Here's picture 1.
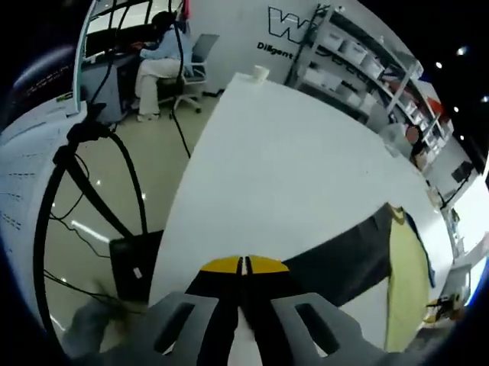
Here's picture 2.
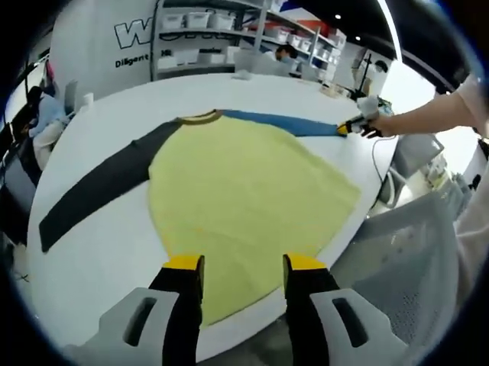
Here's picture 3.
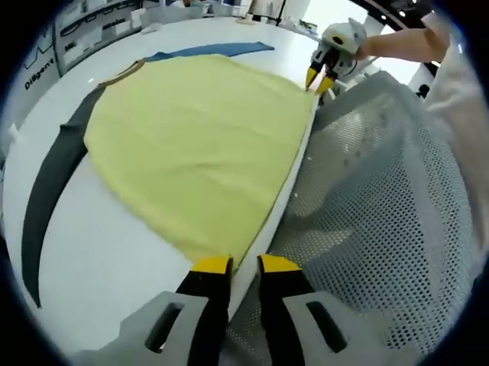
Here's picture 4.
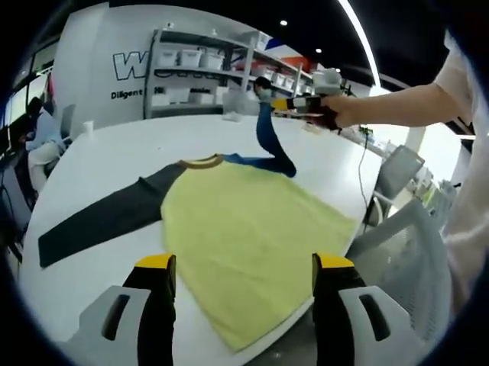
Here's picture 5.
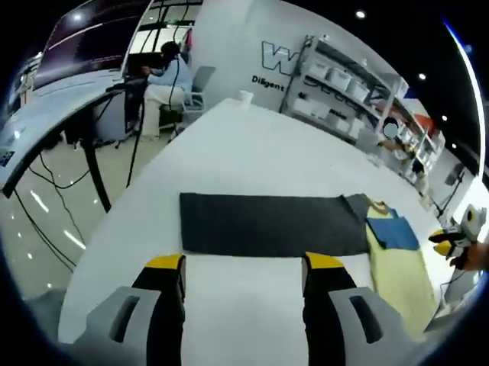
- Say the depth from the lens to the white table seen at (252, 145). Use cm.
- 40.8 cm.
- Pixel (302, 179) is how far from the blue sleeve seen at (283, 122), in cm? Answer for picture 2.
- 23.6 cm.
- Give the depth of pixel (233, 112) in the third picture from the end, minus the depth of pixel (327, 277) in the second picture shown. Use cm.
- 14.5 cm.
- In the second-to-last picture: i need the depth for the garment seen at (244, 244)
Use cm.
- 24.8 cm.
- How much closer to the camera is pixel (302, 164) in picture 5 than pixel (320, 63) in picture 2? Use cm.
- 264.1 cm.
